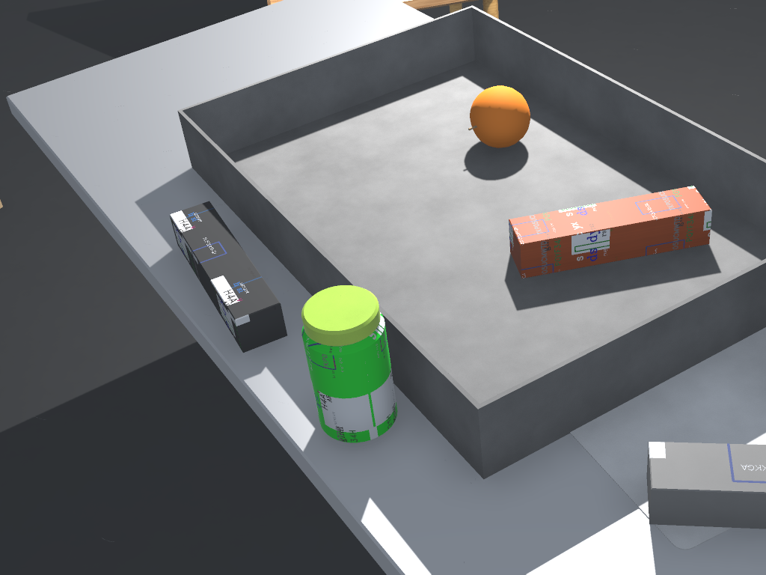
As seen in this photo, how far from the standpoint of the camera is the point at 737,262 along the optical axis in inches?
39.98

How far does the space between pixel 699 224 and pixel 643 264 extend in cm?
6.4

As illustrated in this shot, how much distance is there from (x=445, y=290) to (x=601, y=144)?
30.1 centimetres

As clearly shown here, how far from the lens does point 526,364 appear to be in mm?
938

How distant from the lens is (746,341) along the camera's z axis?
932mm

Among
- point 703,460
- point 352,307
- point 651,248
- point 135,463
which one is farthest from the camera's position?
point 135,463

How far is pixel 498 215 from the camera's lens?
1.120 metres

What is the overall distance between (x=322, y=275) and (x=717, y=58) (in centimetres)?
194.1

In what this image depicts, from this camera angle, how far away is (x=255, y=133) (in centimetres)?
129.2

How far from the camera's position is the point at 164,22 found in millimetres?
3206

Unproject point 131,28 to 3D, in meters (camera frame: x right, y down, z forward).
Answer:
(-0.738, -0.760, 3.203)

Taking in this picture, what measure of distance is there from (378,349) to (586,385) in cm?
16.4

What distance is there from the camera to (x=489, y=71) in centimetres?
137.7

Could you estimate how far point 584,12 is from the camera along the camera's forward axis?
293.9 cm

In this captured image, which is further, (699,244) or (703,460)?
(699,244)

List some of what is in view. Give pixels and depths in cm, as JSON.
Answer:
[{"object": "box", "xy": [229, 277], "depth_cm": 102.5}]

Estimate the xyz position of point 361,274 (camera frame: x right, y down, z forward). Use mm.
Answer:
(-21, -13, 1067)

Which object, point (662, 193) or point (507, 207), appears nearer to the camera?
point (662, 193)
